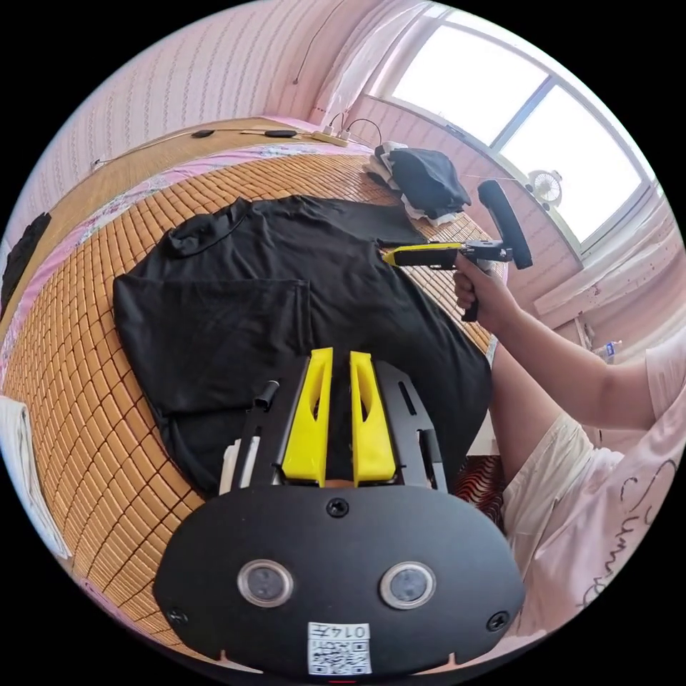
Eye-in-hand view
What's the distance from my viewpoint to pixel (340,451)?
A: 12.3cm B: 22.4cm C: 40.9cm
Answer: B: 22.4cm
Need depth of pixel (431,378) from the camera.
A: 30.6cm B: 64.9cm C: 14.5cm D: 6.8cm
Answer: A: 30.6cm
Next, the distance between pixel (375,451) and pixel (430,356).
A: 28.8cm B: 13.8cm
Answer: A: 28.8cm
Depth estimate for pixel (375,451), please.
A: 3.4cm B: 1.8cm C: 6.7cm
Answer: C: 6.7cm
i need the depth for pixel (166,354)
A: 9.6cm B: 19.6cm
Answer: B: 19.6cm
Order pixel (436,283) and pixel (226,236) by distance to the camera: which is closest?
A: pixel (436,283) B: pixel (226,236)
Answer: B: pixel (226,236)
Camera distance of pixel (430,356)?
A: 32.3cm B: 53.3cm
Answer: A: 32.3cm
